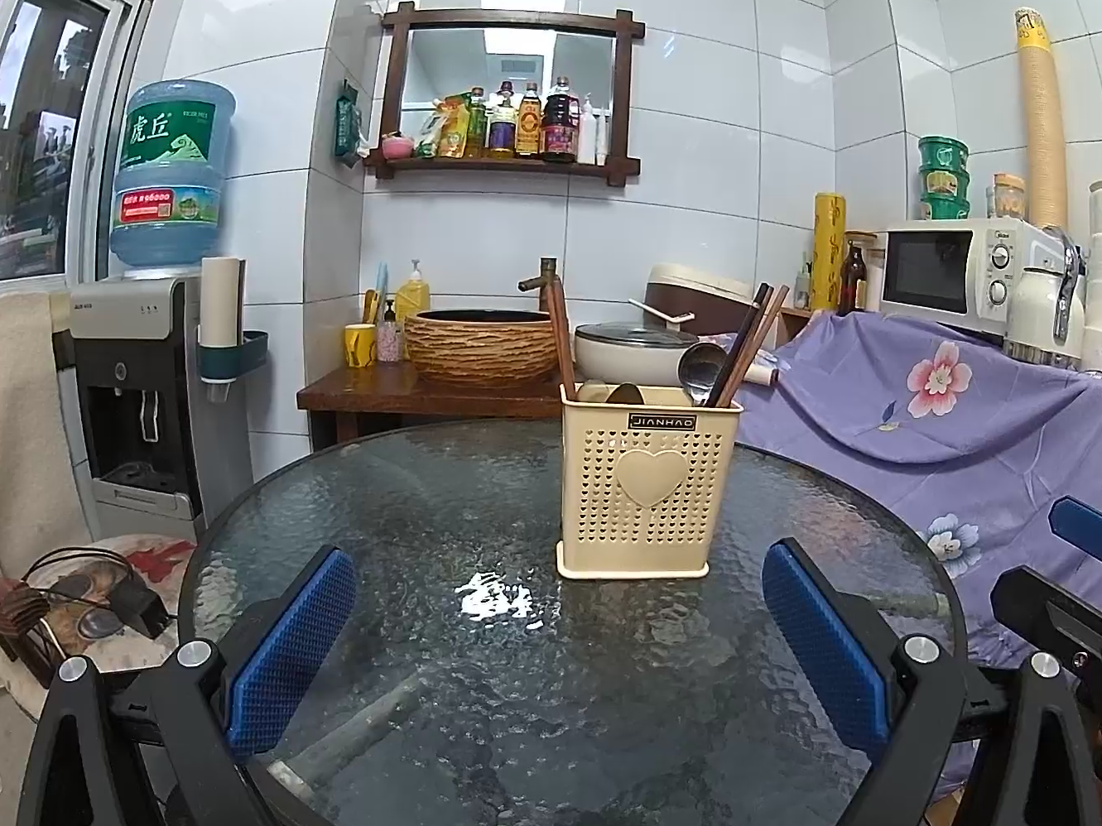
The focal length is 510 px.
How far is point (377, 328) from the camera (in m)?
1.274
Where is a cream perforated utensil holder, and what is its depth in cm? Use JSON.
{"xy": [647, 485], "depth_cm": 39.4}
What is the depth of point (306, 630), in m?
0.084
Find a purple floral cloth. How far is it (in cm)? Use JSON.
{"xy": [976, 439], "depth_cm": 65.2}
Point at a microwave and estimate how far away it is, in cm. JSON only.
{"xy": [968, 270], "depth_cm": 79.0}
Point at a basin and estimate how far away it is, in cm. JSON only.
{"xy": [479, 344], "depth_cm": 102.2}
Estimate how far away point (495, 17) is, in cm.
117.2
